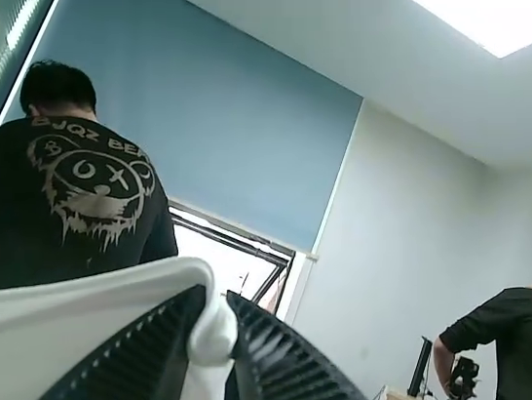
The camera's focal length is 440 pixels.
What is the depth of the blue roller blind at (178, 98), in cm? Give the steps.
Actual size ≈ 140.9 cm
Opposite edges: (48, 27), (333, 183)
Apparent size = √((333 − 48)² + (183 − 27)²) = 325 px
Depth = focal length × actual size / apparent size = 440 × 140.9 / 325 = 190.8 cm
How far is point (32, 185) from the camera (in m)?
0.920
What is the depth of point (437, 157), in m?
2.317
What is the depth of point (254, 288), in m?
1.970
